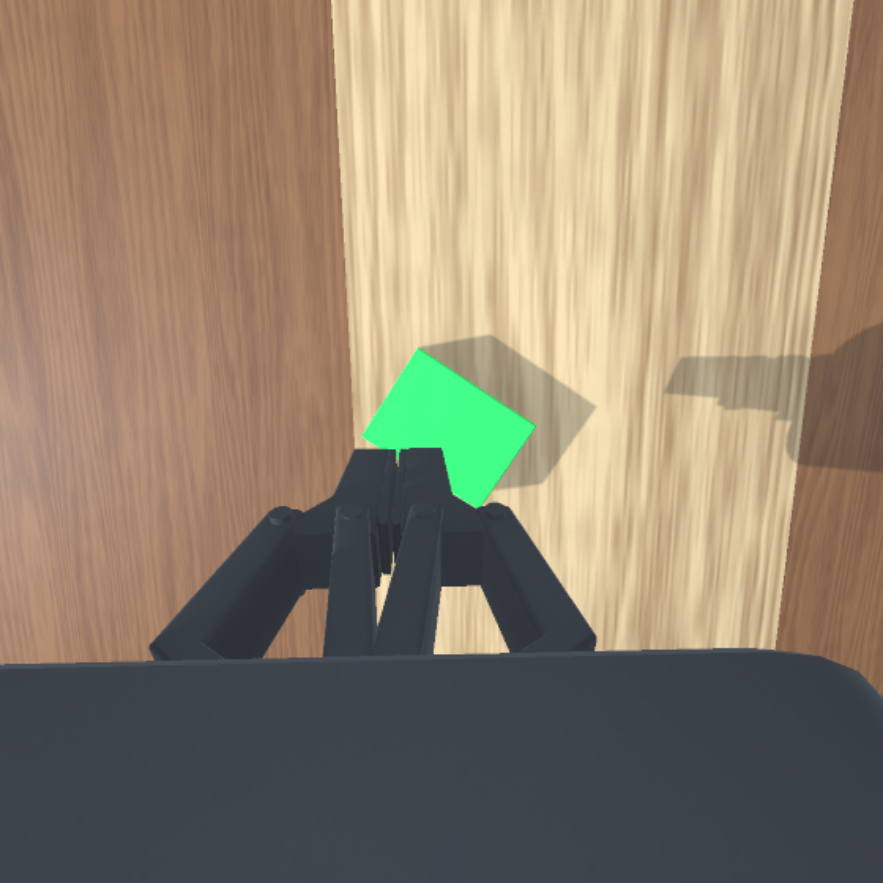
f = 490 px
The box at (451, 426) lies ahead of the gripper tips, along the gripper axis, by 69 mm.
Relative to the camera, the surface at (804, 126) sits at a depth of 215 mm.
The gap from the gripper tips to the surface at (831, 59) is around 260 mm.
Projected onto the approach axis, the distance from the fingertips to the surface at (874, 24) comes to 149 mm.
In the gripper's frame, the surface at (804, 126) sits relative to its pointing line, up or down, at 91 mm up.
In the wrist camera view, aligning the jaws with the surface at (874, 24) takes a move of 200 mm to the right and 129 mm up.
